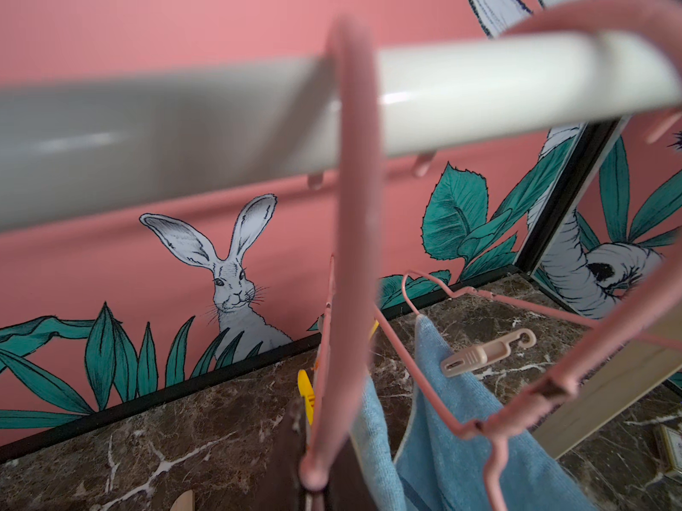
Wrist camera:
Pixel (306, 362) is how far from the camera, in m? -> Roughly 0.496 m from the viewpoint.
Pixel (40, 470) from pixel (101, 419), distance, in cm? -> About 8.1 cm, straight-line.
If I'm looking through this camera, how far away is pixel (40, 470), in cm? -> That's 35.3 cm.
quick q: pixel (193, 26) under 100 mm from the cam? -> Nope.
